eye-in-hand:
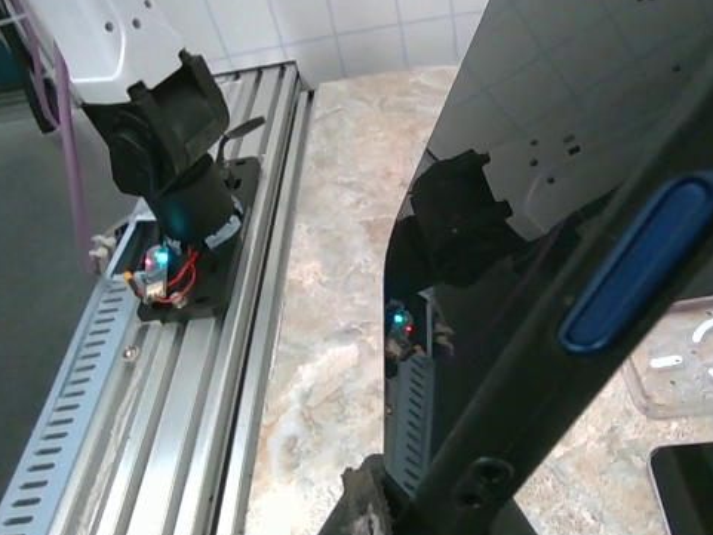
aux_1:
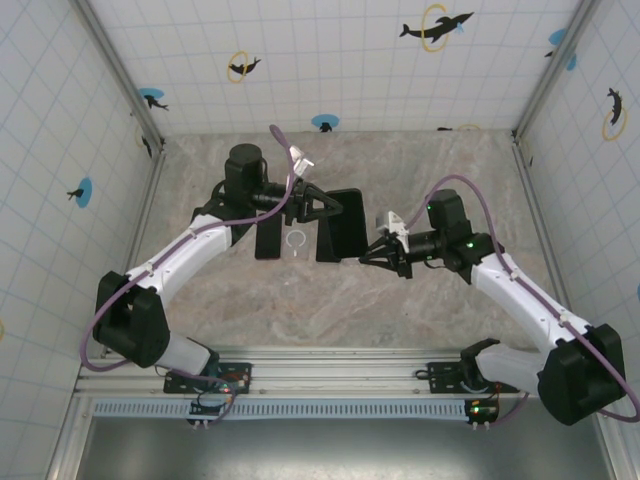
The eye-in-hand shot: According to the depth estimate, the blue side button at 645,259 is 0.049 meters from the camera.
